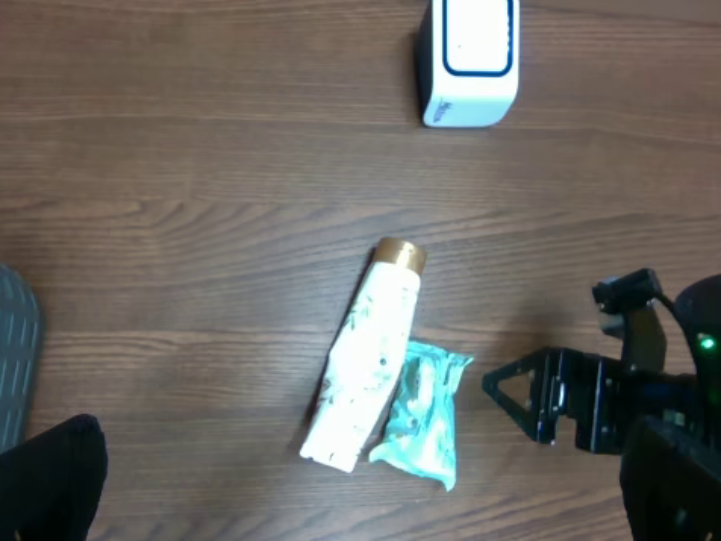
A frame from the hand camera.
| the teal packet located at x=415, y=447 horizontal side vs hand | right |
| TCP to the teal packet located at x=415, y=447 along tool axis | 24.5 cm |
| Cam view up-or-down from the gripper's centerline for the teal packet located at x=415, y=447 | down |
